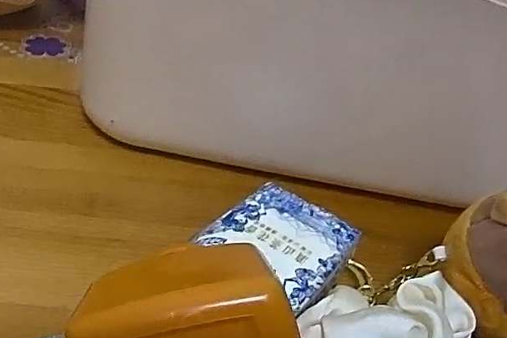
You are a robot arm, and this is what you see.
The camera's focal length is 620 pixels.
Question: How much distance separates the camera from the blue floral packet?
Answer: Around 238 millimetres

